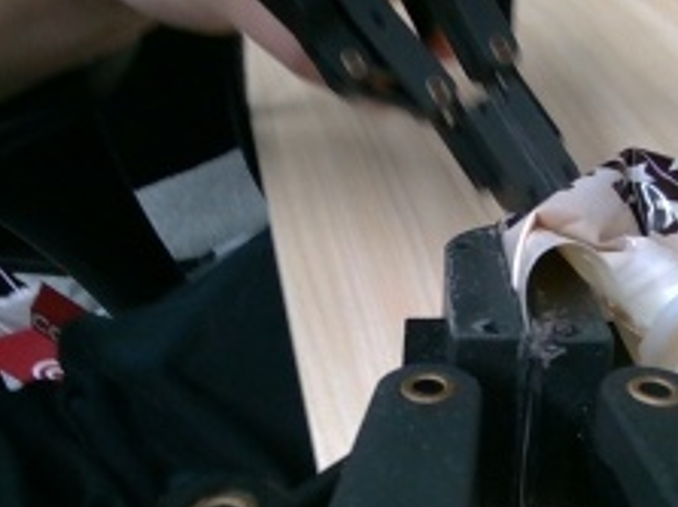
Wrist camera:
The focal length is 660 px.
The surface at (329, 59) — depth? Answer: It's about 16 cm away.
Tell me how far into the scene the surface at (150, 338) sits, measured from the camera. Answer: Around 33 cm.
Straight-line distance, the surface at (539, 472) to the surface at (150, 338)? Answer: That's roughly 28 cm.
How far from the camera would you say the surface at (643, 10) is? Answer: It's 26 cm away.
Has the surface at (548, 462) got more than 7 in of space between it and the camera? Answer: nope
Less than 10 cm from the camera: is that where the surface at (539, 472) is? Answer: yep
